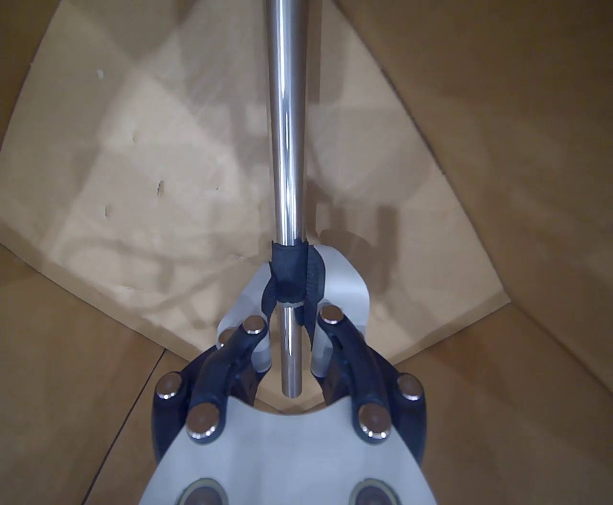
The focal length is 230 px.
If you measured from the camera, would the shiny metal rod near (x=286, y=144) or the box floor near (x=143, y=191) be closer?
shiny metal rod
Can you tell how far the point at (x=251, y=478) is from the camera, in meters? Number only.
0.047
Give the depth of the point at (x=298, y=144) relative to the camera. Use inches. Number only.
3.6
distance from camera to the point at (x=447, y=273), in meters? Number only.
0.147
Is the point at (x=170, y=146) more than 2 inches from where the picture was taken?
Yes
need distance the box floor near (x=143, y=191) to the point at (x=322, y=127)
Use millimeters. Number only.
95
